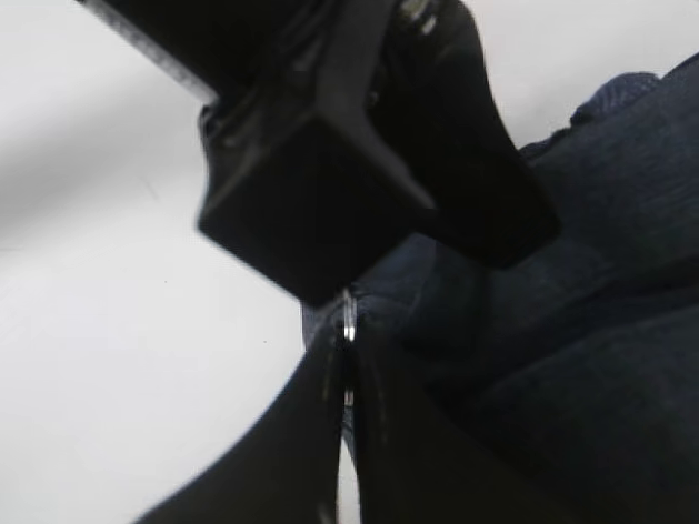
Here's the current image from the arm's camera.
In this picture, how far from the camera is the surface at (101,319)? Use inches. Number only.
13.2
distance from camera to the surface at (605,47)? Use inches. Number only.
16.5
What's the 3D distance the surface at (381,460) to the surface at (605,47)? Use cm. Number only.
44.1
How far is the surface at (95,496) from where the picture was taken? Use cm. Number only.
28.3
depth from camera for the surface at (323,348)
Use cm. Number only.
10.2
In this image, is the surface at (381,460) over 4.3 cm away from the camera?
yes
